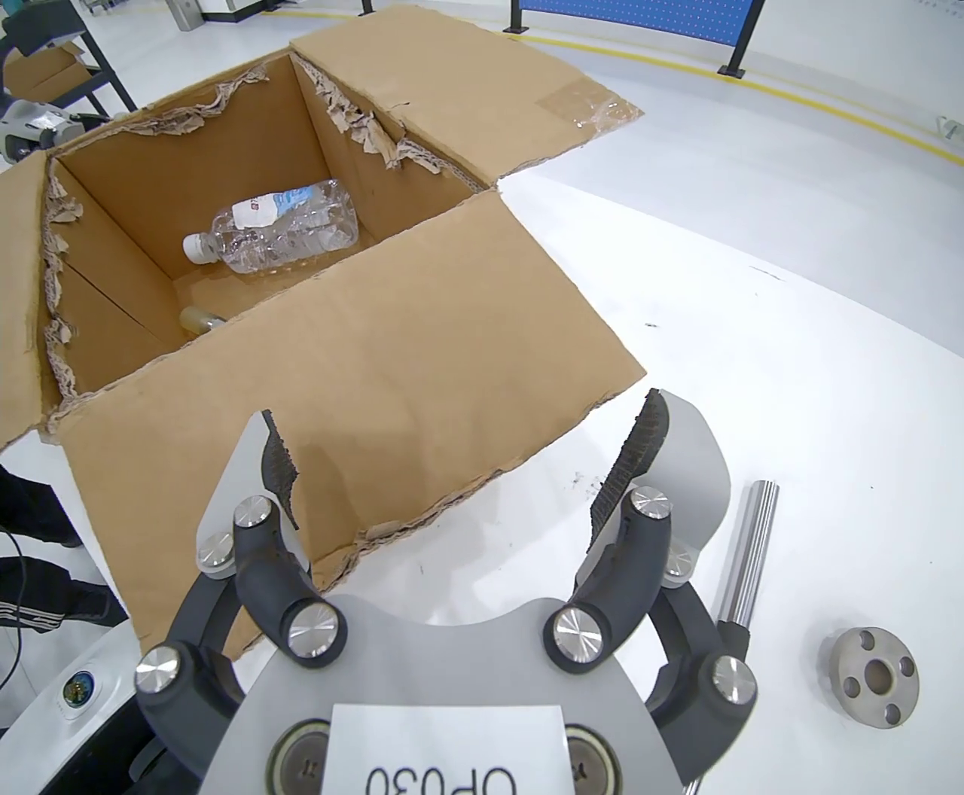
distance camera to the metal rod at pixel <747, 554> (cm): 24
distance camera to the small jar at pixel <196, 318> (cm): 36
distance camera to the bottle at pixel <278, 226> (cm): 35
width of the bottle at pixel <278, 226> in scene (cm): 7
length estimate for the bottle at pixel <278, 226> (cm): 18
